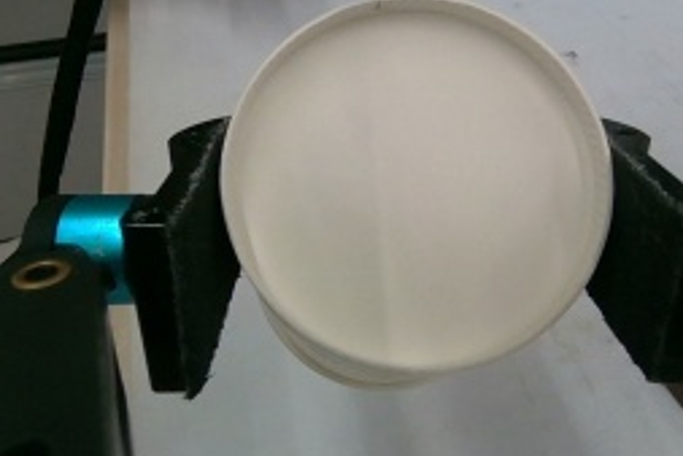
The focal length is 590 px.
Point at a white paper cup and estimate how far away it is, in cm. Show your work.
Pixel: (417, 157)
Edge pixels: (237, 244), (598, 123)
Size in pixels = √((598 - 237)² + (244 - 123)²) = 381 px
True size ≈ 6.0 cm
Depth = focal length × true size / size in pixels = 590 × 6.0 / 381 = 9.3 cm
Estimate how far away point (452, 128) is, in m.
0.10
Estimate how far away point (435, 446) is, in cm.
20.3
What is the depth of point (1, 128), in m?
1.29
